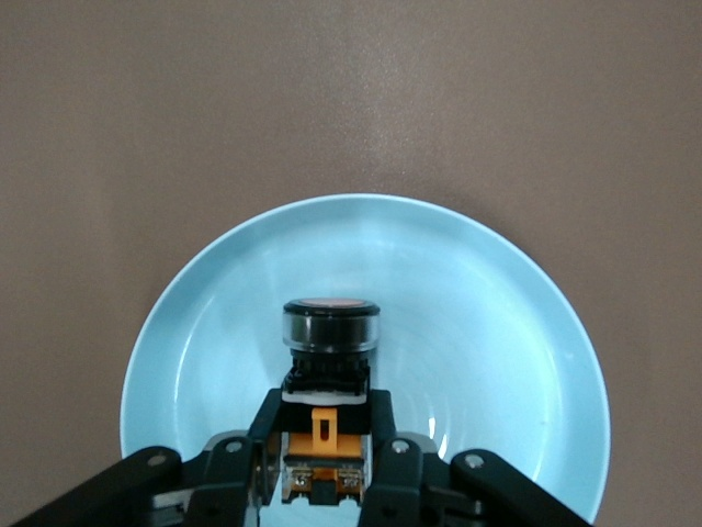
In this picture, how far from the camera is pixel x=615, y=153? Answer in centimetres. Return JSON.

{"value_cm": 16.7}

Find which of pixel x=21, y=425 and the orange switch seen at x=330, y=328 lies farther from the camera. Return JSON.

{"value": "pixel x=21, y=425"}

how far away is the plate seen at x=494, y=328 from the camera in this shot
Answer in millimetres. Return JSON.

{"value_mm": 168}

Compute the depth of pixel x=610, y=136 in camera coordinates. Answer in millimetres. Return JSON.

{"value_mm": 167}

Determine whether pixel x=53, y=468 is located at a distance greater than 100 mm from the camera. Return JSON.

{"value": true}

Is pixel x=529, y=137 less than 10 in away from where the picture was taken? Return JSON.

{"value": true}

